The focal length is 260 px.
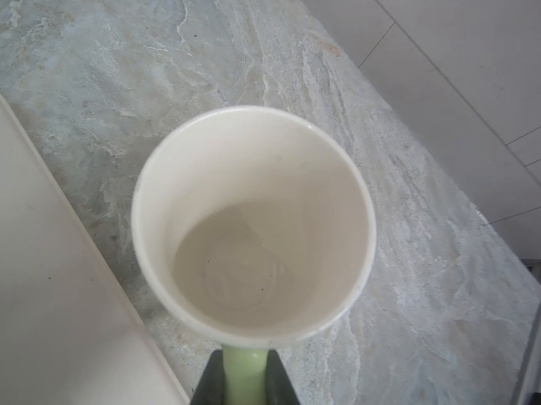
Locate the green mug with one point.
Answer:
[253,223]

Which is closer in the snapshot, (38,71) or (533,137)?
(38,71)

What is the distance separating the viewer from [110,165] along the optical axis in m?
0.214

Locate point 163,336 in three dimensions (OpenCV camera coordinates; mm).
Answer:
(-80, 93, 183)

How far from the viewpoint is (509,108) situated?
1.322 ft

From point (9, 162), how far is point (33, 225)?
5.3 centimetres

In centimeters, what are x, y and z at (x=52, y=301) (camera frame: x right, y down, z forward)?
(-14.9, 6.3, 16.0)

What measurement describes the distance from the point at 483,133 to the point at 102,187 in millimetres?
516

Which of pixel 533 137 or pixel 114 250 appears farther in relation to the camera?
pixel 533 137

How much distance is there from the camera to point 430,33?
0.422 m

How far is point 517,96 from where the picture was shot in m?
0.394

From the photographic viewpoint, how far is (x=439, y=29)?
41.3cm

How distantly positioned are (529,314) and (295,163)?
43.7 cm

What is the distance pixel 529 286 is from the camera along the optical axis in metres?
0.392

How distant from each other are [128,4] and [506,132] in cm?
52.7

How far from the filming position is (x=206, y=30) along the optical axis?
1.082ft

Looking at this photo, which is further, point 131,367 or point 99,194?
point 99,194

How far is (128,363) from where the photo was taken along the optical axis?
0.165 metres
